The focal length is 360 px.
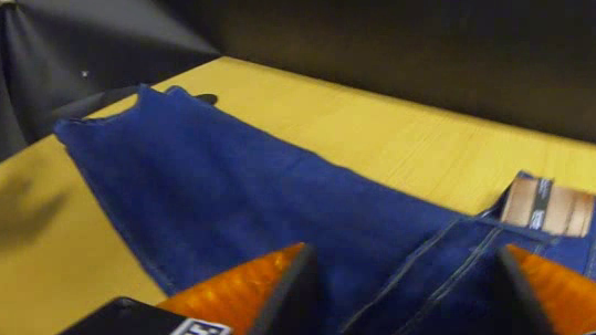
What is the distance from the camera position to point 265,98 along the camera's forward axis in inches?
17.62

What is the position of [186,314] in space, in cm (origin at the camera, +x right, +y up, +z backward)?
(-3.9, -5.4, -10.2)

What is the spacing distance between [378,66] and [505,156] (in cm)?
17.0

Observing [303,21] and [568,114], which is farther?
[303,21]

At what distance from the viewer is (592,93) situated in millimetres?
211

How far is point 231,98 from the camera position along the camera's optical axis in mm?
468

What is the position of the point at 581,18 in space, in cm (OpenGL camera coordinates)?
(19.8, 11.8, -17.1)

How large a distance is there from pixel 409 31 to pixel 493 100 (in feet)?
0.364

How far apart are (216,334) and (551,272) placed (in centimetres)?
11.6

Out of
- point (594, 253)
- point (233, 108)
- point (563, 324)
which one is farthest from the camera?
point (233, 108)

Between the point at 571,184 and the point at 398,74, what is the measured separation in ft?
0.698

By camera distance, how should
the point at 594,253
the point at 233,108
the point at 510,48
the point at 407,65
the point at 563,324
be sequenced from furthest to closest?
the point at 233,108 → the point at 407,65 → the point at 510,48 → the point at 594,253 → the point at 563,324

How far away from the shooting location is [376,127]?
35.8 cm

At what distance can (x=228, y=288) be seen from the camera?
12.3 cm

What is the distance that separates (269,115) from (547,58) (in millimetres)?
308

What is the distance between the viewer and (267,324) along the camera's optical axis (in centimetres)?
9.8

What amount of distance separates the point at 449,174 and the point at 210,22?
428 mm

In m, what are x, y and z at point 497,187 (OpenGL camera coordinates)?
(0.161, -0.024, -0.260)

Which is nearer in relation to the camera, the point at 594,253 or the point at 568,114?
the point at 594,253

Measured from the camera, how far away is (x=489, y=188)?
263 millimetres

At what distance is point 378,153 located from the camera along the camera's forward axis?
12.99 inches

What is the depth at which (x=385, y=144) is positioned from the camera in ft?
1.101

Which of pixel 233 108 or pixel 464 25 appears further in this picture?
pixel 233 108
